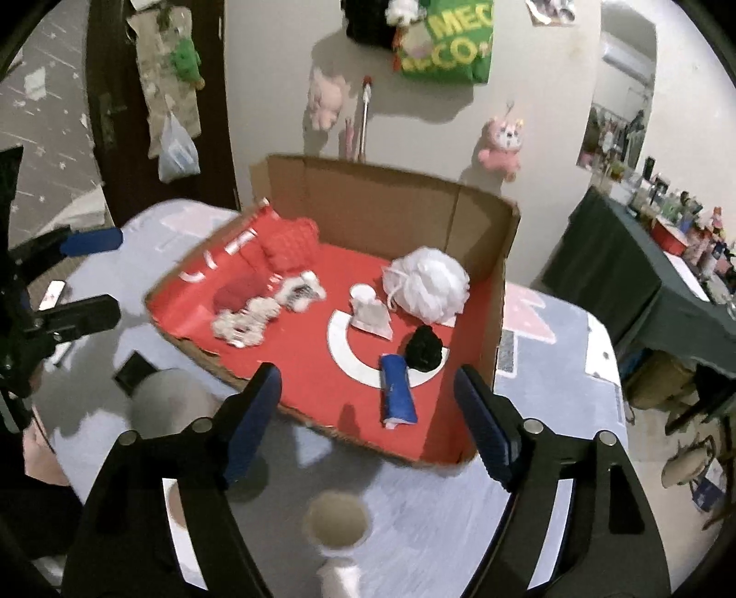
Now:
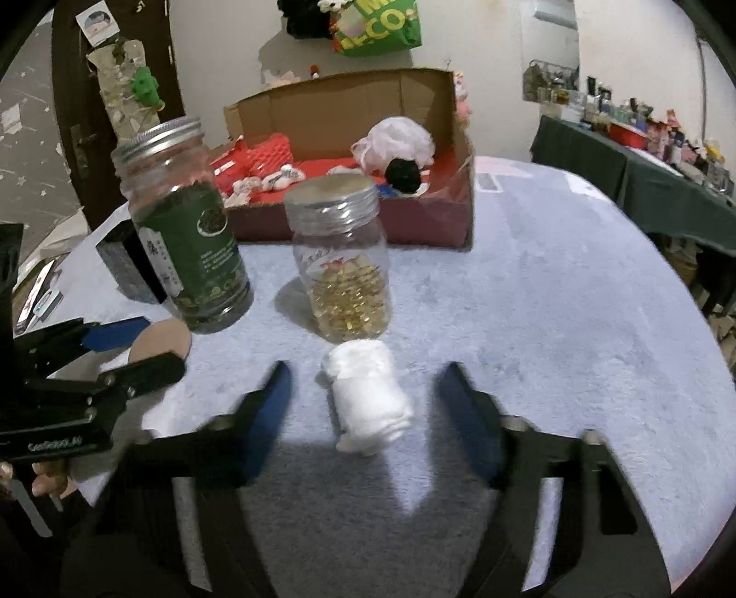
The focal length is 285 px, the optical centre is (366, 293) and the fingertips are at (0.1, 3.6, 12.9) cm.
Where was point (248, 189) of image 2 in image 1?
[263, 320]
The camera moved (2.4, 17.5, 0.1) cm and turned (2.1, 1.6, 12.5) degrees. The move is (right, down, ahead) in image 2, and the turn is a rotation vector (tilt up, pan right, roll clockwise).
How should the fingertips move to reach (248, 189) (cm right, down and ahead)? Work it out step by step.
Same point in image 1: (263, 320)
Lens distortion: too large to triangulate
Depth by eye ≈ 28.1 cm
Right of the camera ≈ -13.1 cm
Down from the camera ≈ -11.6 cm
From the fingertips = (right, down, depth) − fingertips = (-13.1, -11.6, 28.1) − (0.1, 3.6, 12.9) = (-13.2, -15.2, 15.2) cm
Between the fingers? no
